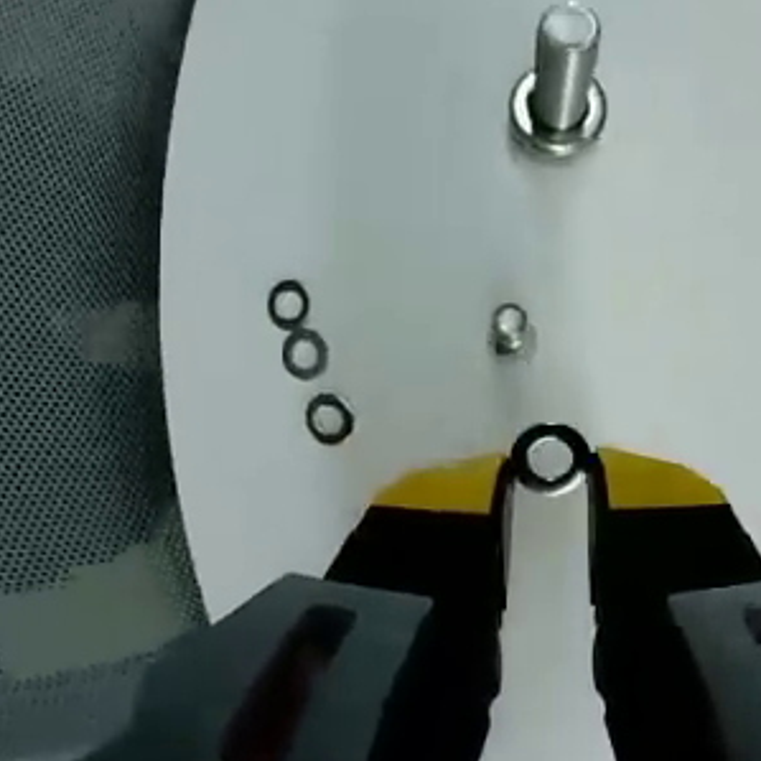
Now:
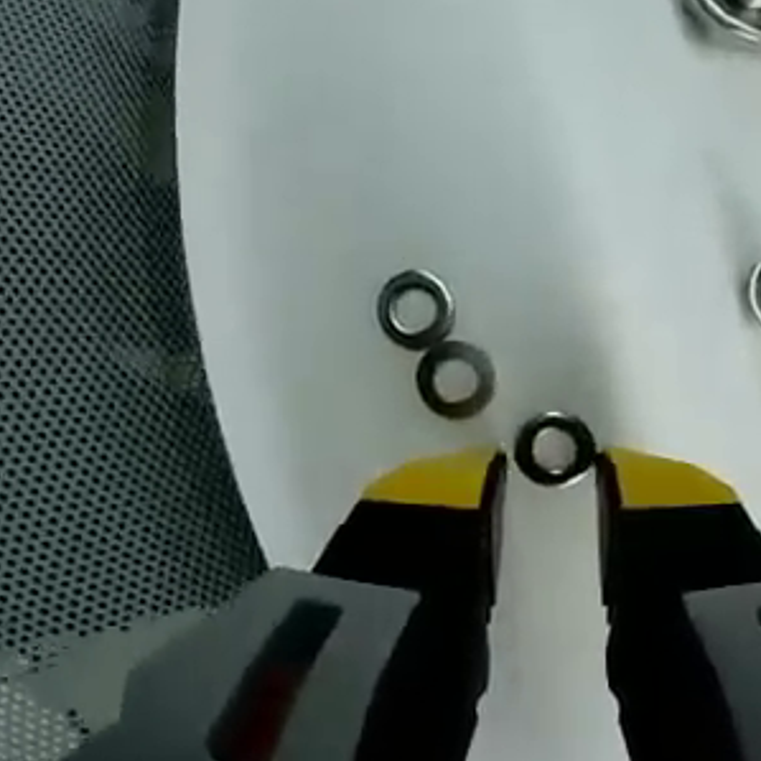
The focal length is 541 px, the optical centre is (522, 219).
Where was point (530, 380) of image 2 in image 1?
[353, 365]
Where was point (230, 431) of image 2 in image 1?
[167, 364]
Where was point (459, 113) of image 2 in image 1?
[344, 179]
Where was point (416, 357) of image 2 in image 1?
[284, 335]
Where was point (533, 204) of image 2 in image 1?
[377, 250]
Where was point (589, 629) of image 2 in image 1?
hidden
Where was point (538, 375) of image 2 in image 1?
[358, 363]
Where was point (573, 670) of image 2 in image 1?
hidden
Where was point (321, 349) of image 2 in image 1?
[232, 320]
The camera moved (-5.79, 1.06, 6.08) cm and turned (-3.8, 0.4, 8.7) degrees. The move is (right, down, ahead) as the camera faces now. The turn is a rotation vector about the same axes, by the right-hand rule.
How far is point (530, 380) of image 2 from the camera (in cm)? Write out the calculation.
In image 1: (353, 365)
Lens distortion: too large to triangulate
Depth ≈ 13.1 cm
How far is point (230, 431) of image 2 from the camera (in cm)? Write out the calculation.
In image 1: (167, 364)
Lens distortion: too large to triangulate
Depth ≈ 12.8 cm
